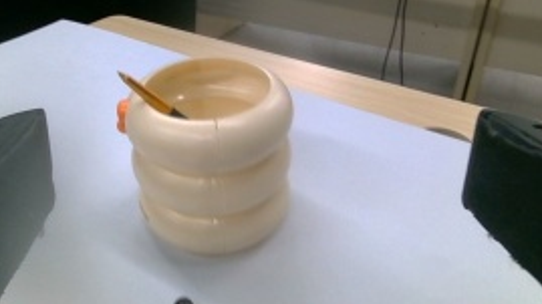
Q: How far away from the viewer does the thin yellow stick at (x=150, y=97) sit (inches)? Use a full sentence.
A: From the look of it, the thin yellow stick at (x=150, y=97) is 9.8 inches from the camera.
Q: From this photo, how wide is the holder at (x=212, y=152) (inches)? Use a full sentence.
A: The holder at (x=212, y=152) measures 3.8 inches across.
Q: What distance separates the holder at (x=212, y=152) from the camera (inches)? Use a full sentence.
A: The distance from the camera to the holder at (x=212, y=152) is 9.0 inches.
